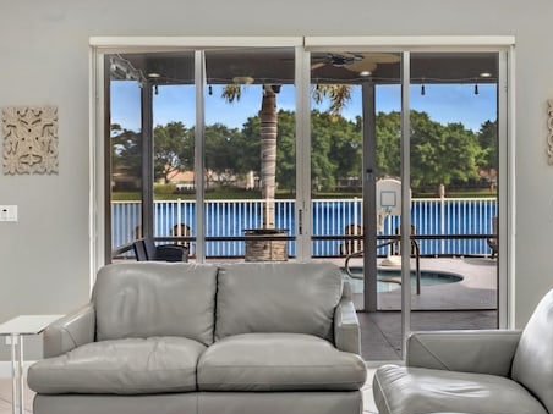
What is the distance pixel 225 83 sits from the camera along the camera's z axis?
4.80 m

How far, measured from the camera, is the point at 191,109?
4.81 m

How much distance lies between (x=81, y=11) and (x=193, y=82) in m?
0.89

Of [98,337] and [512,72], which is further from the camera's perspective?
[512,72]

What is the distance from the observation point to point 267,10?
4.72 m

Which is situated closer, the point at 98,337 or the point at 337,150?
the point at 98,337

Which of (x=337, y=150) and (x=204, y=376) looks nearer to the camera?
(x=204, y=376)

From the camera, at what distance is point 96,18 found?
475 centimetres

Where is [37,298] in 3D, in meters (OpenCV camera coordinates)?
(-1.65, 0.63, 4.75)

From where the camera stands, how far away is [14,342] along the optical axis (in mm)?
3420

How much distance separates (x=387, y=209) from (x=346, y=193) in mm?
313

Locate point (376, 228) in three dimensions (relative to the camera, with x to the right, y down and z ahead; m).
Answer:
(0.72, 0.16, 4.86)

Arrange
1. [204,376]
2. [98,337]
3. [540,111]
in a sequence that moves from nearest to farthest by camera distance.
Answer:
[204,376], [98,337], [540,111]

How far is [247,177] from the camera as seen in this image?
479 cm

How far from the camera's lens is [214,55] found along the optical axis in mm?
4783

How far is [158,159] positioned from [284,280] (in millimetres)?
1561

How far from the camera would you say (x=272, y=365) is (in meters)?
3.10

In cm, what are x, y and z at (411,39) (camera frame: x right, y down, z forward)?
(93, -115, 467)

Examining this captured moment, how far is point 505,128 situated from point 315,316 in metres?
2.11

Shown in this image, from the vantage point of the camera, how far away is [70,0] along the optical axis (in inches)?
187

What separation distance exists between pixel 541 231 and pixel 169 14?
118 inches

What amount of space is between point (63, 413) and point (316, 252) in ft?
7.30

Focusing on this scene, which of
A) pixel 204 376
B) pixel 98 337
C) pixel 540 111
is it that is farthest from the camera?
pixel 540 111
